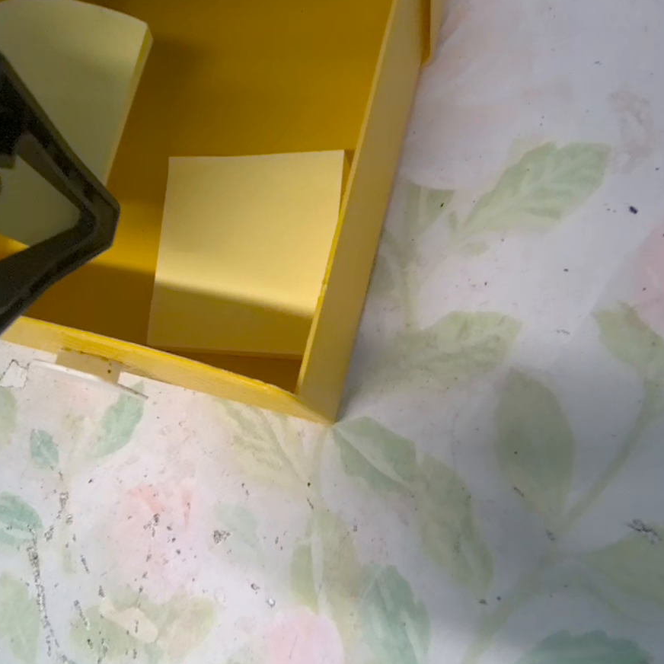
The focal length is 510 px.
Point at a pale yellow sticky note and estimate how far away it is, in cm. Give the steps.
Position in the image: (250, 212)
Edges: (233, 351), (258, 155)
Apparent size = sqrt((258 - 233)**2 + (351 - 155)**2) = 198 px
True size ~ 7.8 cm
Depth = focal length * true size / apparent size = 510 * 7.8 / 198 = 20.1 cm
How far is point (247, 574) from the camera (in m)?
0.202
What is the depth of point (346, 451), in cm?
19.9
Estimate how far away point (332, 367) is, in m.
0.178
